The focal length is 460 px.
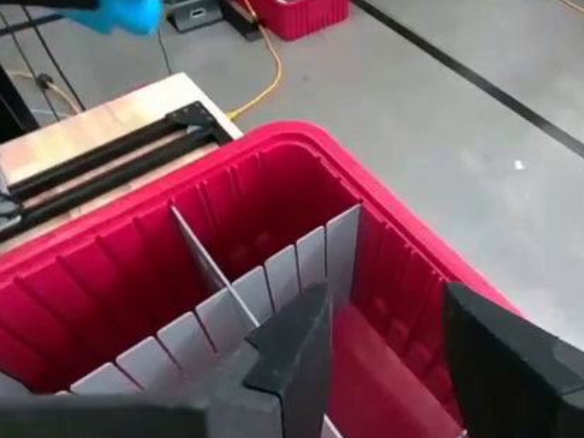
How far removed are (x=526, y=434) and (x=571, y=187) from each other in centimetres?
193.3

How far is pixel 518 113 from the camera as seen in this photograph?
1942 millimetres

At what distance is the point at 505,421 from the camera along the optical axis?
0.227ft

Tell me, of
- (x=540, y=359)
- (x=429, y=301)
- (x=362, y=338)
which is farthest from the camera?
(x=362, y=338)

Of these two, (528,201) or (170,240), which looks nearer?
(170,240)

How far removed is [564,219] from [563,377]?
1804mm

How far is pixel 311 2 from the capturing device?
2.193 m

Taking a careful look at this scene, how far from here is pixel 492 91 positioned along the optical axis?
6.725 ft

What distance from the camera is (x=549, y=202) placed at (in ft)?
5.344

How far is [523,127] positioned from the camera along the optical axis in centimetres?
188.2

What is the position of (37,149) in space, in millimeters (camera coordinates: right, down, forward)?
(-388, -108, 752)

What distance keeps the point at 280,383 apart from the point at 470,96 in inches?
86.68

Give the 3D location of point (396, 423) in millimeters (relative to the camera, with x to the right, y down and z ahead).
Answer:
(104, 202, 441)

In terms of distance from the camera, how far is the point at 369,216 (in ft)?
1.222

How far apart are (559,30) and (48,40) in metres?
2.631

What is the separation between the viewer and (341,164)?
1.291ft

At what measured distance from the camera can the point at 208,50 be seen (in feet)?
7.419

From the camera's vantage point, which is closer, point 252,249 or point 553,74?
point 252,249

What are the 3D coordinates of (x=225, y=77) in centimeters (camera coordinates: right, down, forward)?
(-29.4, -64.5, 213.2)

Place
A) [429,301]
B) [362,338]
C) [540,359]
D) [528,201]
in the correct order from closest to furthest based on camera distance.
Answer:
[540,359]
[429,301]
[362,338]
[528,201]

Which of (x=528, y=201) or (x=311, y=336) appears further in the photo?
(x=528, y=201)

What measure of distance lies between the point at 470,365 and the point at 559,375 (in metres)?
0.025

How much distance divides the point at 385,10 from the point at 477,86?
30.26 inches
